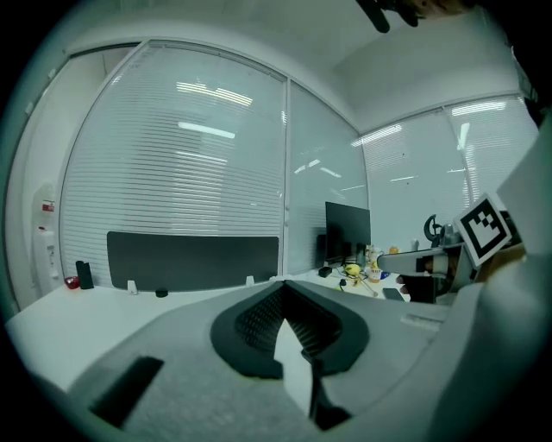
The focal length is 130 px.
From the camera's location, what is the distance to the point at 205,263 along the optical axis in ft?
1.616

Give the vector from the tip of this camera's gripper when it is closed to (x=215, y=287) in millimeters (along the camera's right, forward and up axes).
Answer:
(-294, 398, -256)

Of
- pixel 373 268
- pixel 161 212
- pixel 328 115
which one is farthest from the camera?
pixel 328 115

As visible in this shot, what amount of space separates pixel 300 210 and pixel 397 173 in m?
1.297

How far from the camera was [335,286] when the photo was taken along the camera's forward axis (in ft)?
1.862

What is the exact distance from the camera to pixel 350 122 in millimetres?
1296

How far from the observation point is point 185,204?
1.601 feet

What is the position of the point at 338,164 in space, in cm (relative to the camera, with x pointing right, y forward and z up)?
(55.2, 109.8, 49.9)

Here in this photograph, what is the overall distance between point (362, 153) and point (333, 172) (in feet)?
2.891

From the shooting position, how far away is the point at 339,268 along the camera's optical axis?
867mm

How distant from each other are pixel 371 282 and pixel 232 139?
1075 millimetres

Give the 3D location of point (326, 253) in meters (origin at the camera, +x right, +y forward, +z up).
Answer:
(0.278, 0.724, -0.208)

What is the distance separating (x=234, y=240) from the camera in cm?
56.2

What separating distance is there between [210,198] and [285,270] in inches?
22.14

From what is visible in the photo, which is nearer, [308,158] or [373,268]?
[373,268]

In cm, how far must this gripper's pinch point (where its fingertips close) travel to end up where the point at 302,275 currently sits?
73.0

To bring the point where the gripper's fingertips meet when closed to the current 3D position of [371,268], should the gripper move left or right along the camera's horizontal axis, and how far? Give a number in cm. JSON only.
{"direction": "right", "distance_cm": 50.0}

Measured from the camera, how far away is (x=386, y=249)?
1.217 m

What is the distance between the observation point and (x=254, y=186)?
0.666m

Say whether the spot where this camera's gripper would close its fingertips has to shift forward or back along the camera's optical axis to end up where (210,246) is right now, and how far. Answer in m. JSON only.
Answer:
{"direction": "forward", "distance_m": 0.396}

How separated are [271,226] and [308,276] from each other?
1.212 feet

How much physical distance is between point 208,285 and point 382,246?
1699 mm

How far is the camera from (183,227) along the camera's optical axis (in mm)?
482

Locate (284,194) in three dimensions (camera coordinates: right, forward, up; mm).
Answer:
(30, 760, 139)

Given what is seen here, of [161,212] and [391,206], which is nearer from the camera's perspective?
[161,212]

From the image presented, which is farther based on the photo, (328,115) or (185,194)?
(328,115)

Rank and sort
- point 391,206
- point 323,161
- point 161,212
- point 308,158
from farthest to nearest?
point 391,206 → point 323,161 → point 308,158 → point 161,212
